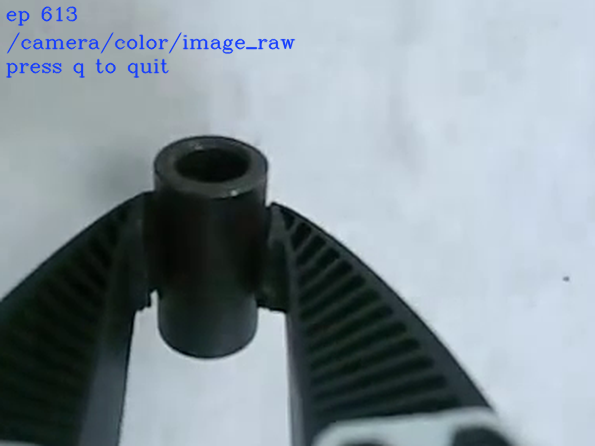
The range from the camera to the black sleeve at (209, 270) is 12.1 centimeters.
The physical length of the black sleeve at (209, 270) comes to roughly 4.0 centimeters.
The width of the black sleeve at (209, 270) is 2.1 centimeters.
